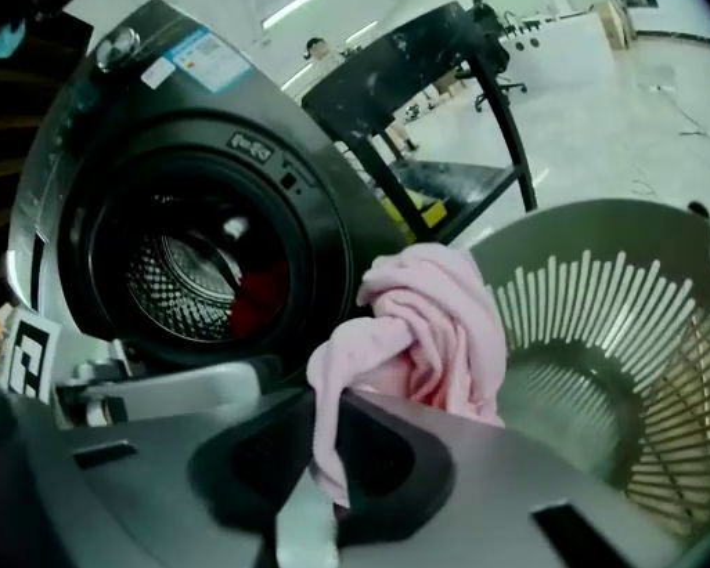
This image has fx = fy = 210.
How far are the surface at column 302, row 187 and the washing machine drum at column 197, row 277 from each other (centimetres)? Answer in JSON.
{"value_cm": 60.1}
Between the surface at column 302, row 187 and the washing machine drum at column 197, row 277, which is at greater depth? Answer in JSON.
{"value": "washing machine drum at column 197, row 277"}
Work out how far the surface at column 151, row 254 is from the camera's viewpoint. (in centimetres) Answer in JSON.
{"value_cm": 48.6}
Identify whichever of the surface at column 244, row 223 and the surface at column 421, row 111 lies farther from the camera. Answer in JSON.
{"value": "surface at column 421, row 111"}
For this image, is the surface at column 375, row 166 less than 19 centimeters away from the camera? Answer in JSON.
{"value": false}
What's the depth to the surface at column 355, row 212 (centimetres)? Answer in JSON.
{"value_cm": 30.5}
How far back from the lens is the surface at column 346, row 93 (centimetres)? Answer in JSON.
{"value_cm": 32.8}
